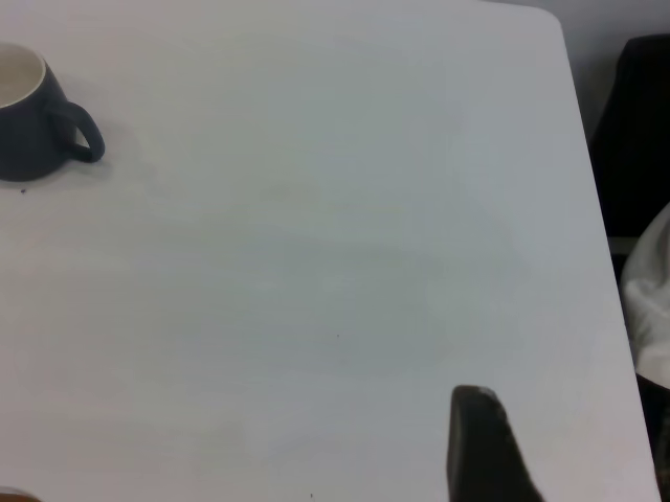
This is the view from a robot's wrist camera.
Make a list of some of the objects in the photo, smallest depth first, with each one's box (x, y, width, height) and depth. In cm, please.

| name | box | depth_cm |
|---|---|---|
| dark gray mug | [0, 43, 105, 138] | 52.4 |
| white cloth | [621, 204, 49, 185] | 78.9 |
| black chair | [589, 35, 81, 202] | 83.9 |

